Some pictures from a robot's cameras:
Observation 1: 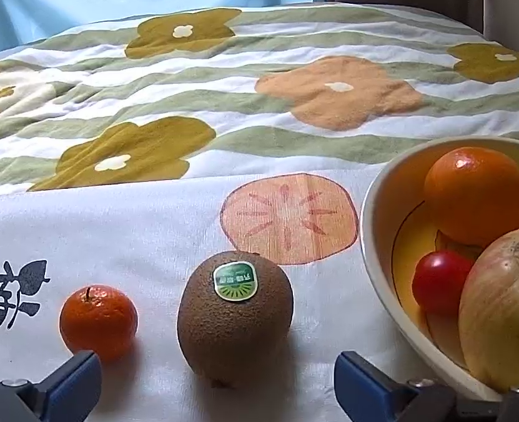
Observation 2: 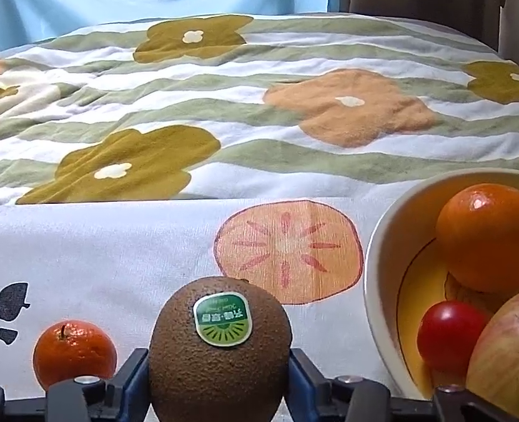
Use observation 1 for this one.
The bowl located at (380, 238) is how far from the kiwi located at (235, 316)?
8.7 cm

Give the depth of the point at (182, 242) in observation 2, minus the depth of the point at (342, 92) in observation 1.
-52.4 cm

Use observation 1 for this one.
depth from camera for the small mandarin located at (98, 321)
19.4 cm

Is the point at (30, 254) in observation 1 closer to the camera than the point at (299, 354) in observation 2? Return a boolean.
False

